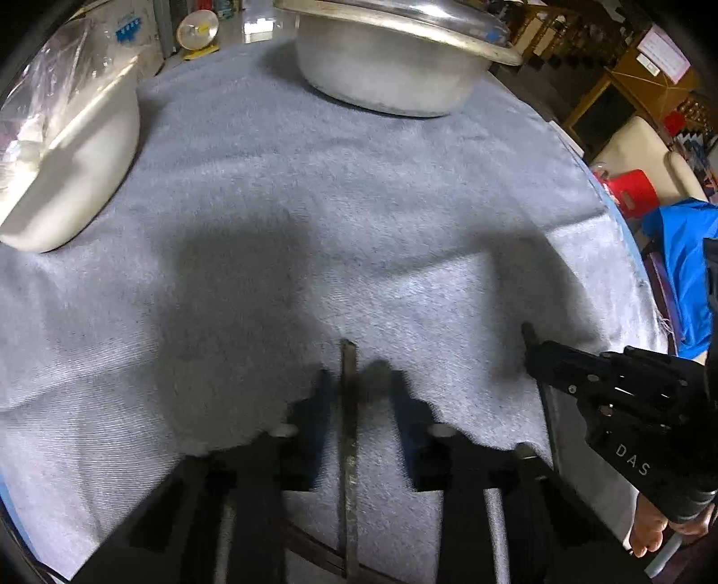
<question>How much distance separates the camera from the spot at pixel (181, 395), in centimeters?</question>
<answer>11.1 cm</answer>
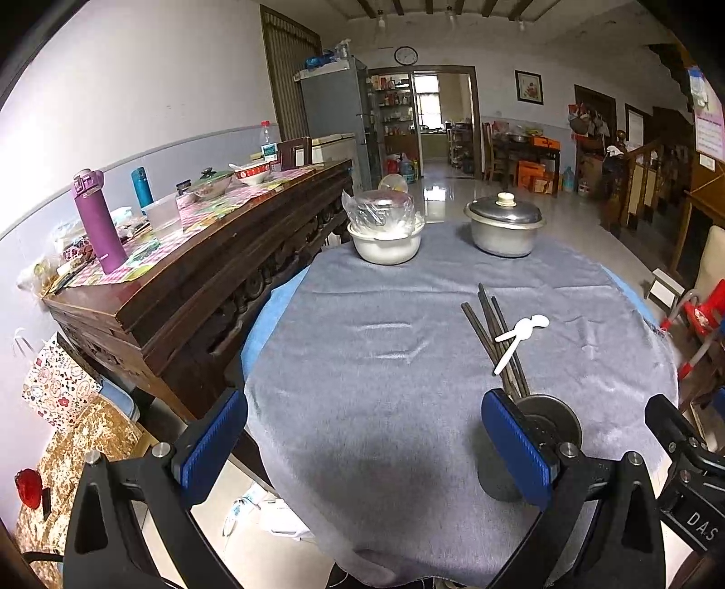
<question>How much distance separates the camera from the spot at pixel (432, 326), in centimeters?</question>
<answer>45.1 cm</answer>
